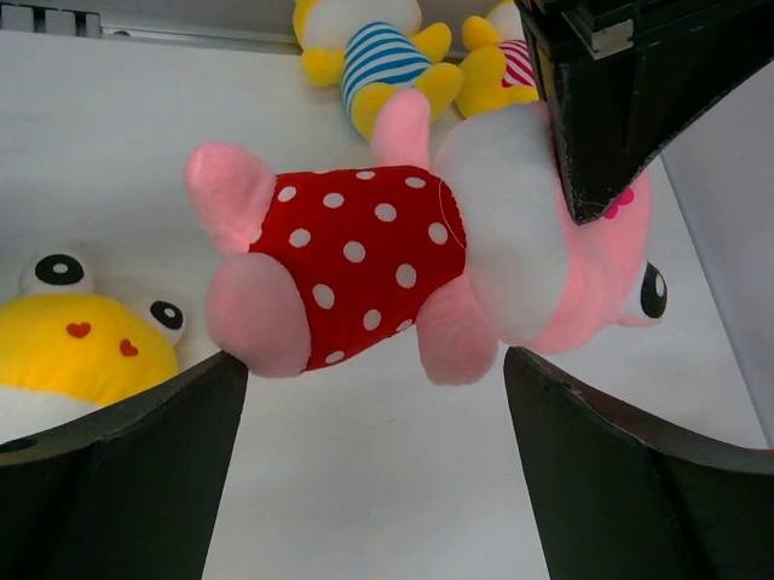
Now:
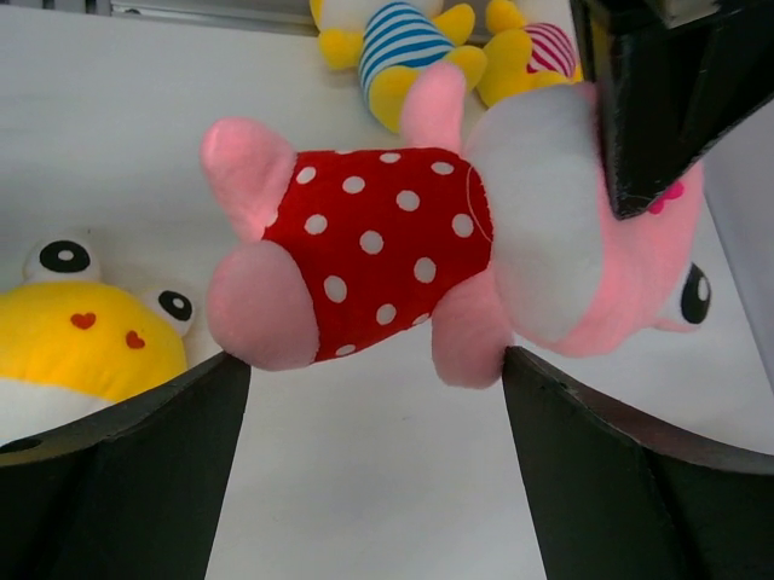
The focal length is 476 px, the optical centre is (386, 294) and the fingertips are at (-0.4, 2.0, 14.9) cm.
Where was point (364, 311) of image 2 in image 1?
[351, 317]
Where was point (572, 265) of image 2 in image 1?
[540, 267]
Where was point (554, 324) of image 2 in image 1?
[528, 322]
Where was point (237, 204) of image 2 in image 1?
[222, 222]
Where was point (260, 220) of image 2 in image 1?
[245, 236]
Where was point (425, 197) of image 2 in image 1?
[401, 209]
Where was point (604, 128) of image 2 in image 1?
[556, 142]
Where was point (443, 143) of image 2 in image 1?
[413, 160]
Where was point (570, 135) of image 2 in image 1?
[528, 149]
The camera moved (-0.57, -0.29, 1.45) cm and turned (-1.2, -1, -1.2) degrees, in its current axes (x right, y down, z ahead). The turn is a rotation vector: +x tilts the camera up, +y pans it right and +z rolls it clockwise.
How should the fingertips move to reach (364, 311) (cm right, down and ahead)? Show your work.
In image 1: (351, 317)
Lens distortion: small
Without the rotation = (351, 317) rotated by (1.2, 1, 1.2) degrees = (359, 306)
Shift in x = 359 - 364 = -5 px, too small to triangulate
Estimated depth: about 14.1 cm
Right of the camera = (x - centre x) * depth / focal length = (364 - 386) * 14.1 / 476 = -0.7 cm
Down from the camera = (y - centre y) * depth / focal length = (311 - 294) * 14.1 / 476 = 0.5 cm
Offset = (right, down, depth) - fingertips = (-0.7, 0.5, 14.1) - (-0.4, 2.0, 14.9) = (-0.3, -1.5, -0.8) cm
If I closed now, would that point be between the fingertips? maybe
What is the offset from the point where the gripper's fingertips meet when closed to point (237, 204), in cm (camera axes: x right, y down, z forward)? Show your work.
In image 1: (222, 222)
Lens distortion: small
Without the rotation = (222, 222) rotated by (1.2, 1, 1.2) degrees = (232, 209)
Shift in x = 232 - 237 = -5 px, too small to triangulate
Estimated depth: about 14.9 cm
Right of the camera = (x - centre x) * depth / focal length = (237 - 386) * 14.9 / 476 = -4.7 cm
Down from the camera = (y - centre y) * depth / focal length = (204 - 294) * 14.9 / 476 = -2.8 cm
Offset = (right, down, depth) - fingertips = (-4.7, -2.8, 14.9) - (-0.4, 2.0, 14.9) = (-4.3, -4.8, 0.0) cm
If I closed now, would that point be between the fingertips? no
